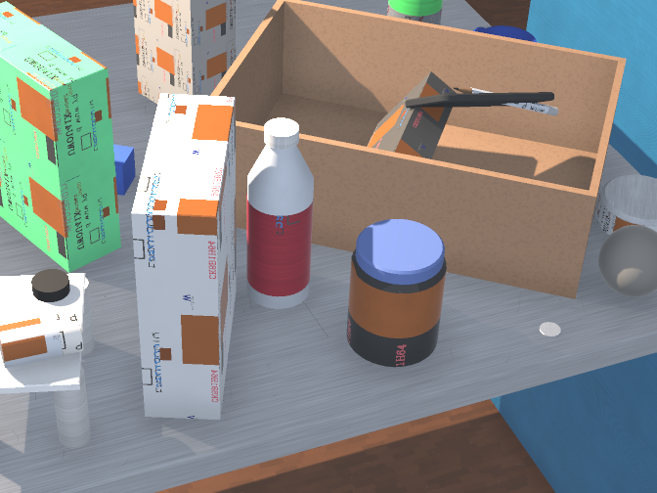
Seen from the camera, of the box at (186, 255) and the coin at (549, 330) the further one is the coin.
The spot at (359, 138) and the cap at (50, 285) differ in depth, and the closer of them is the cap at (50, 285).
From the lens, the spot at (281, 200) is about 111.6 cm away.
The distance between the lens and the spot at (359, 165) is 120.0 cm.
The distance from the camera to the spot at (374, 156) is 118.9 cm.
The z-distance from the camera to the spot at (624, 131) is 174.3 cm.
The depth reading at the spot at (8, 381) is 100.2 cm.
